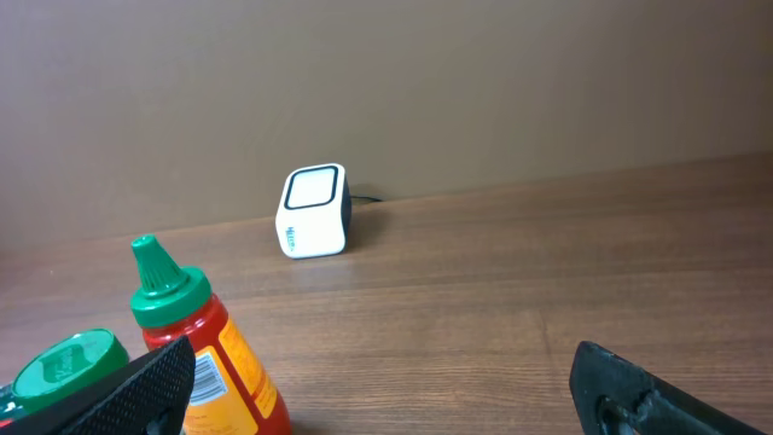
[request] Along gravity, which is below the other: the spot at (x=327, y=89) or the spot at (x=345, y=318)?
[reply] The spot at (x=345, y=318).
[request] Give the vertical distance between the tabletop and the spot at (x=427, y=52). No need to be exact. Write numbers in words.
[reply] Two hundred ten millimetres.
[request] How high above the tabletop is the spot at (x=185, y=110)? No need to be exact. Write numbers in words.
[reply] One hundred ninety-seven millimetres.
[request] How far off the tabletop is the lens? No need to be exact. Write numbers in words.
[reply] Two hundred fifty-eight millimetres.
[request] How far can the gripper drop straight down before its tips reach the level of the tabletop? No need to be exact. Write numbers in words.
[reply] One hundred eighty-six millimetres.
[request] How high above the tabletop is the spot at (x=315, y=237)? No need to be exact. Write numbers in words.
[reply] Twenty-nine millimetres.
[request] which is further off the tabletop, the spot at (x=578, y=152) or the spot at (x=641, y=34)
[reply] The spot at (x=641, y=34).
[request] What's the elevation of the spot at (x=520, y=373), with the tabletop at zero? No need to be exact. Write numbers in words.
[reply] Zero millimetres.
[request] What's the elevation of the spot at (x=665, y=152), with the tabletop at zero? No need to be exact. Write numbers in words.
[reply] Nineteen millimetres.
